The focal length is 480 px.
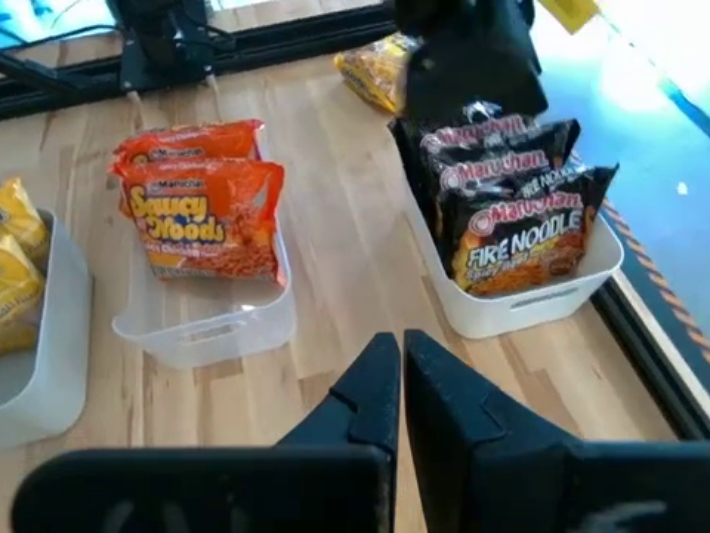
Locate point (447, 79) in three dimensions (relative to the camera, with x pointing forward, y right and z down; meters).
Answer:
(0.209, 0.041, -0.082)

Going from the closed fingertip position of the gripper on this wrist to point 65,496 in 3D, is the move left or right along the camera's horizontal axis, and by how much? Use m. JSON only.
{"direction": "left", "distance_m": 0.033}

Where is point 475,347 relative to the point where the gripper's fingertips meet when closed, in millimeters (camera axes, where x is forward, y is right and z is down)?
(309, 95, 52)

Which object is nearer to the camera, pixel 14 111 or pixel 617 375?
pixel 617 375

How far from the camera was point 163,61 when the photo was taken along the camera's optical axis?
642 mm

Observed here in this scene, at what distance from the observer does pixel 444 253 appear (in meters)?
0.408

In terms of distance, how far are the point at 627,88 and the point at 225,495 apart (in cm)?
239.4

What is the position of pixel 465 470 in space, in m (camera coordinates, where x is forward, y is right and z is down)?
(0.060, 0.014, 0.026)

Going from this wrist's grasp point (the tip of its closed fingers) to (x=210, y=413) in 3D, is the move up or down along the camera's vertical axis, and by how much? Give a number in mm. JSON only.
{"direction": "down", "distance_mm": 104}

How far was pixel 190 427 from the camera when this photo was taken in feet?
1.289

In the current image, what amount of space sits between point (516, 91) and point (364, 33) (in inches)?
21.89

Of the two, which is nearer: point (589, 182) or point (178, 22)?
point (589, 182)

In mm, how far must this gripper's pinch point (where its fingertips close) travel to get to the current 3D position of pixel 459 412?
42

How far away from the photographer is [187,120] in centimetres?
62.2

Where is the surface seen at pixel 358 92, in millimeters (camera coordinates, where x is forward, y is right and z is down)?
(625, 5, -227)

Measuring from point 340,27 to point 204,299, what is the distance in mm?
477

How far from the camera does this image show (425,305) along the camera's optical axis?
44.7 cm

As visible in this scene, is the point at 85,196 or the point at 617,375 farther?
the point at 85,196

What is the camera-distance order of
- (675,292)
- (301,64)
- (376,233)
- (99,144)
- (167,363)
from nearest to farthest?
(167,363)
(376,233)
(99,144)
(301,64)
(675,292)

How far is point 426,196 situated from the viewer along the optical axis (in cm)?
42.0

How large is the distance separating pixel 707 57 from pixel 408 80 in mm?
2550

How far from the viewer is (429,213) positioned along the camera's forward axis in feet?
1.398

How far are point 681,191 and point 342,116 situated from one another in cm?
154.7

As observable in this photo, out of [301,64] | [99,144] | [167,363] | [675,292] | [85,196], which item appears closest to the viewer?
[167,363]

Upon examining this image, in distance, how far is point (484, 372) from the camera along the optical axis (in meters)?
0.405

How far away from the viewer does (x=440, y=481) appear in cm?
7.2
